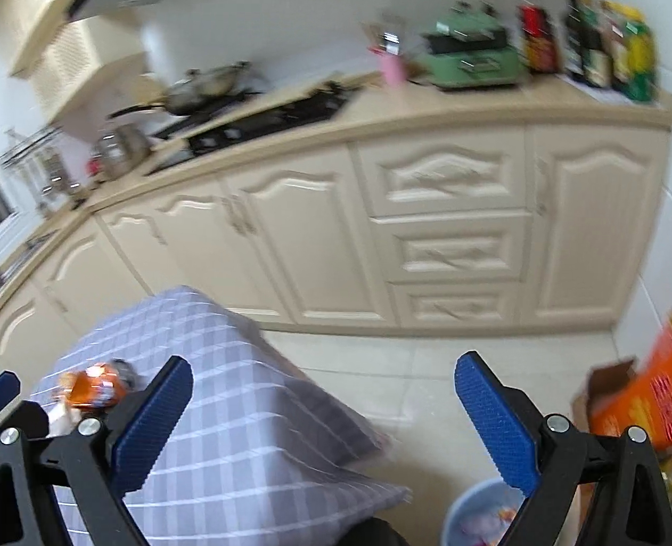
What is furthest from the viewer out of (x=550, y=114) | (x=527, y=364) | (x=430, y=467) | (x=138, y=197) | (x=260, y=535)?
(x=138, y=197)

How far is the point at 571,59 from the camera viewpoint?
57.0 cm

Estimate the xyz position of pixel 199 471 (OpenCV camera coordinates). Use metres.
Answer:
(-0.129, 0.193, 0.257)

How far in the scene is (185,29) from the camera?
1.041m

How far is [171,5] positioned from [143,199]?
3.054ft

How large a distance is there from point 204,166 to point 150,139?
101.1cm

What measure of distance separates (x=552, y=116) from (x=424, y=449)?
36.29 inches

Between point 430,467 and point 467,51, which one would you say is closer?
point 467,51

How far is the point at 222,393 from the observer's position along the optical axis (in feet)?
1.070

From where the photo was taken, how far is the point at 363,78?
1.040m

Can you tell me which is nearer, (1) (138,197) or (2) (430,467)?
(2) (430,467)

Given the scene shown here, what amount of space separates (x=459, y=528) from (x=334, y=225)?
2.907ft

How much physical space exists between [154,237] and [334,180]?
0.810 meters

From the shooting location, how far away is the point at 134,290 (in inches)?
54.69

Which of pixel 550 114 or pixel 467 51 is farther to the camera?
pixel 467 51

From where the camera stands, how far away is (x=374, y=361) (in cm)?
113.7

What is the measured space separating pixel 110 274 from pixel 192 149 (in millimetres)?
727

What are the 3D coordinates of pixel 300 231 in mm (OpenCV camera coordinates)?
(-101, -118, 938)

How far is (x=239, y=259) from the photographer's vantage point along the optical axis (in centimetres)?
109.5

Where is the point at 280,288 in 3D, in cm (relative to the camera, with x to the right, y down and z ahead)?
(-19.6, 5.5, 115.2)

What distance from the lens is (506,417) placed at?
76 millimetres

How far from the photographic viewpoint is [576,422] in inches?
26.74

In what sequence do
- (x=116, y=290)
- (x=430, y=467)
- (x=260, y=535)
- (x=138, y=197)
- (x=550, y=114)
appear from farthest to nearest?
(x=116, y=290) → (x=138, y=197) → (x=430, y=467) → (x=550, y=114) → (x=260, y=535)
